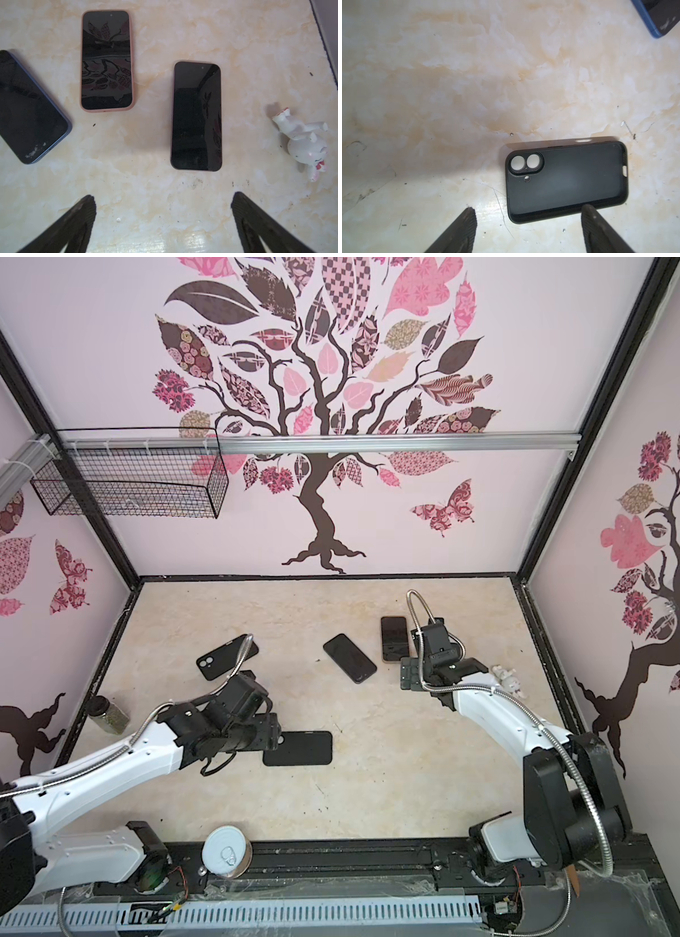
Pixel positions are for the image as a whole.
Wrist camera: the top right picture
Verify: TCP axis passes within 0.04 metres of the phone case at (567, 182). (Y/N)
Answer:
N
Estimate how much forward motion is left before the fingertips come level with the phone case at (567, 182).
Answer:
roughly 73 millimetres
